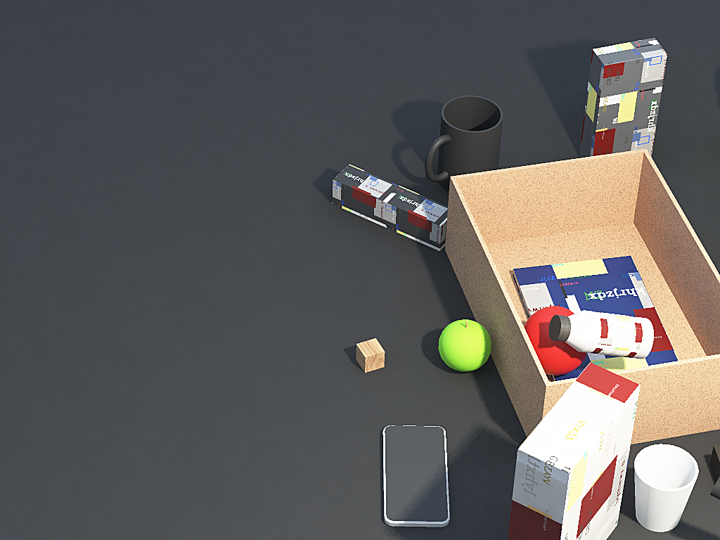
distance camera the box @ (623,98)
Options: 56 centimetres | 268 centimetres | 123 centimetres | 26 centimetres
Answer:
268 centimetres
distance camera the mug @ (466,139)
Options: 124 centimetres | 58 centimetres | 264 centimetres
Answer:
264 centimetres
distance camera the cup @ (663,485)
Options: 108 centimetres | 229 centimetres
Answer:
229 centimetres
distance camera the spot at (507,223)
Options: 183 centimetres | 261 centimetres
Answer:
261 centimetres
